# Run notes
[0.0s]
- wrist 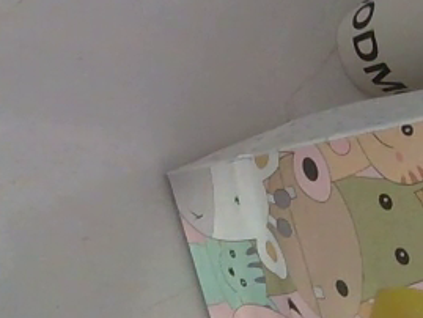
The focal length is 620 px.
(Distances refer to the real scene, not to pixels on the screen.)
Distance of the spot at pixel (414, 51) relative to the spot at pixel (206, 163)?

5.8 inches

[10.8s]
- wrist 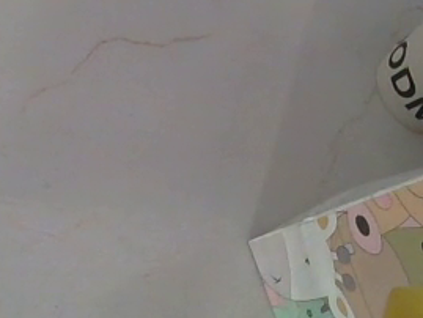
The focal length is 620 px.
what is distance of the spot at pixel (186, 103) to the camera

13.9 inches

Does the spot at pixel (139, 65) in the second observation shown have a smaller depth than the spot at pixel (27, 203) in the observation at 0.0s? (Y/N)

N

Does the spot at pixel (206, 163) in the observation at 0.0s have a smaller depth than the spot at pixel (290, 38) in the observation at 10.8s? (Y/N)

Y

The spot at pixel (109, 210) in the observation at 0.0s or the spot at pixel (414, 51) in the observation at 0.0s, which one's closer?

the spot at pixel (109, 210) in the observation at 0.0s

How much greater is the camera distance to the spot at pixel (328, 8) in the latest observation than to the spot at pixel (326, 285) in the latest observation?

5.3 inches

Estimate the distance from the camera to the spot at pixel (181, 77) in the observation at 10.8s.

14.0 inches

